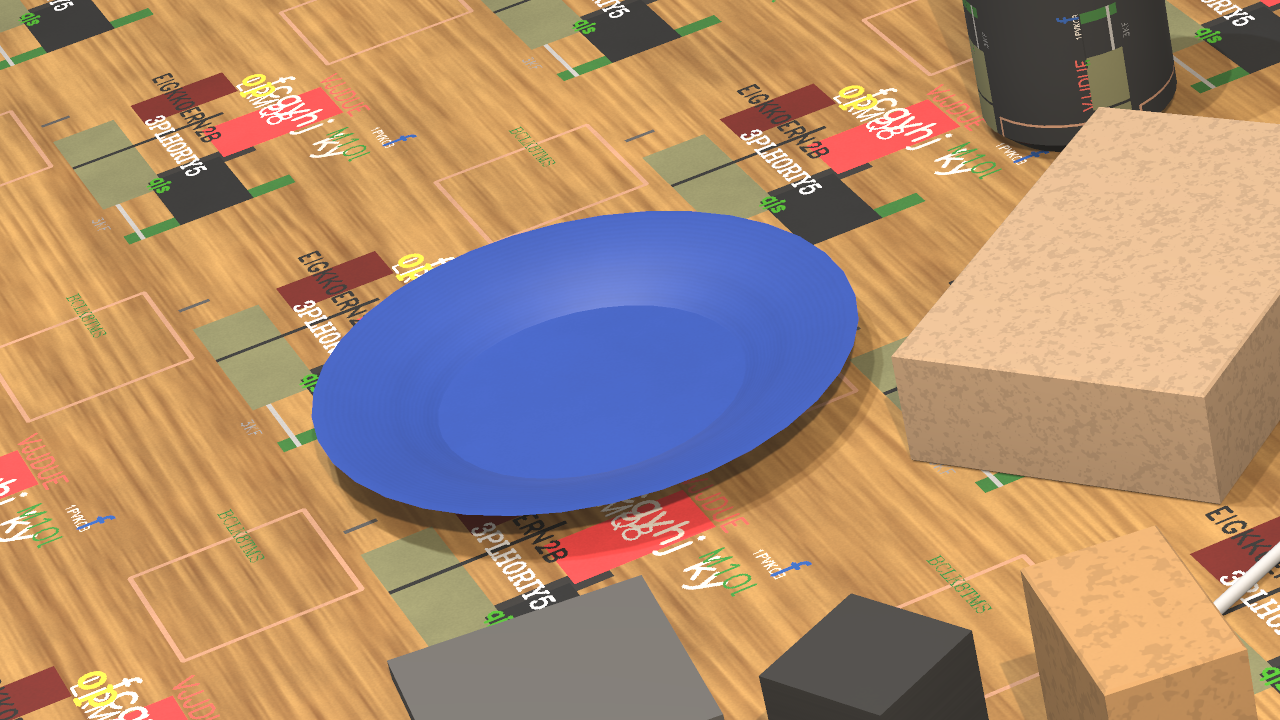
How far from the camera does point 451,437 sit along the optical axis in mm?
1399

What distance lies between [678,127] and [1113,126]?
0.192 m

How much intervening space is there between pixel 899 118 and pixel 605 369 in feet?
0.559

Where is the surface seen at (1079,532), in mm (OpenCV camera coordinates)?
(127, 50, 1296)

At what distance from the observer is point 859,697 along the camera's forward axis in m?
1.178

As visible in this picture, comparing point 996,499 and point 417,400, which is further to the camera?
point 417,400

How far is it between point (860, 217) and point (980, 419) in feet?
0.550

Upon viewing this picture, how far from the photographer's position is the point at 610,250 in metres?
1.461

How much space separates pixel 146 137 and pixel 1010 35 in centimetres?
34.0

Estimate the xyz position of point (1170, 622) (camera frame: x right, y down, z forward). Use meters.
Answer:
(0.132, 0.065, 1.118)

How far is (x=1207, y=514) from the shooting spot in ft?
4.236

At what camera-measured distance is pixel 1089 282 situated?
133.7cm

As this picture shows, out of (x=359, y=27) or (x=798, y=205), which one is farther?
(x=359, y=27)

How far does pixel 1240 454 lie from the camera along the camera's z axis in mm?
1301

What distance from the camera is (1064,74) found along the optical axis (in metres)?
1.461

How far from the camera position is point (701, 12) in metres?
1.620

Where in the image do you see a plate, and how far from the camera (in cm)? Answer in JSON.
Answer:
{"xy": [584, 363], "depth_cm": 142.1}

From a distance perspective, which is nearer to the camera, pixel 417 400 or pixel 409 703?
pixel 409 703
